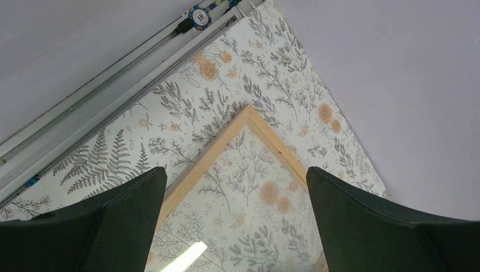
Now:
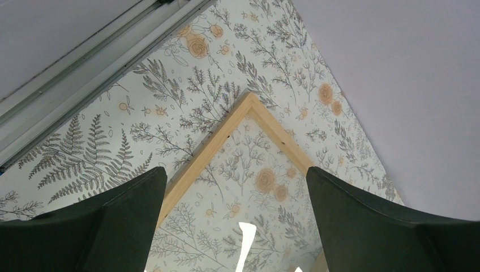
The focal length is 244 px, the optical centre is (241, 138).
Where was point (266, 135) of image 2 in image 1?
[269, 150]
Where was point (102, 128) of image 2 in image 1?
[124, 141]
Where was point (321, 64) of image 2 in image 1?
[321, 86]
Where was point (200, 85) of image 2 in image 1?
[211, 104]
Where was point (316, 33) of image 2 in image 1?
[315, 58]
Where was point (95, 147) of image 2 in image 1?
[117, 158]
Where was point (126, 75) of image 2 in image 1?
[146, 95]
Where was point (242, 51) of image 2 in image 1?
[248, 75]
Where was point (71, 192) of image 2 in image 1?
hidden
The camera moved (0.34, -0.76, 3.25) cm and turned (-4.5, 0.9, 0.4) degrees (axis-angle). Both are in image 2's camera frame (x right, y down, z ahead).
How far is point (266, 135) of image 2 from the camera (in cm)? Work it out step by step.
Match in image 1: (269, 150)
Lens distortion: small
Without the rotation = (269, 150) rotated by (4.5, -0.9, -0.4) degrees = (265, 131)
Shift in y = 131 - 135 = -4 px, too small to triangulate
Estimated depth ≈ 38.5 cm
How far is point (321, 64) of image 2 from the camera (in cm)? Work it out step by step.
Match in image 1: (321, 86)
Lens distortion: small
Without the rotation = (321, 86) rotated by (4.5, -0.9, -0.4) degrees = (318, 65)
Shift in x = 318 - 321 = -3 px, too small to triangulate
Estimated depth ≈ 44.7 cm
